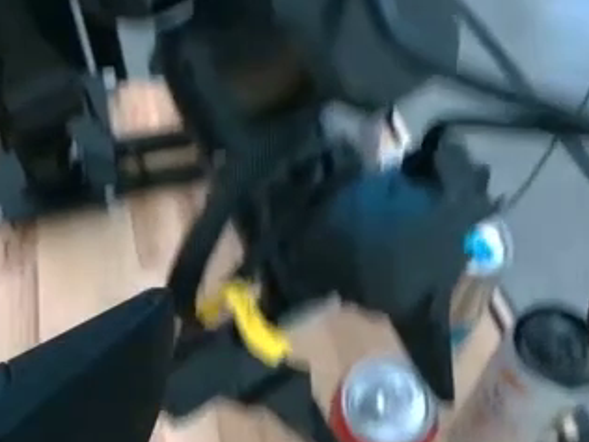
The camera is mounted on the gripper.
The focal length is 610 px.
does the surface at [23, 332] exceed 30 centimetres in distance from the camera yes
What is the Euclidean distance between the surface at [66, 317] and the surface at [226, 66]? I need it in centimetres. 42.0
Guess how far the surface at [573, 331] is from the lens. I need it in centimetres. 34.3
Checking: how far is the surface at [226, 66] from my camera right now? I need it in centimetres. 21.7
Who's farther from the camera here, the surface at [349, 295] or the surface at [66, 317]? surface at [66, 317]
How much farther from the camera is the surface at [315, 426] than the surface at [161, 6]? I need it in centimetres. 4.3
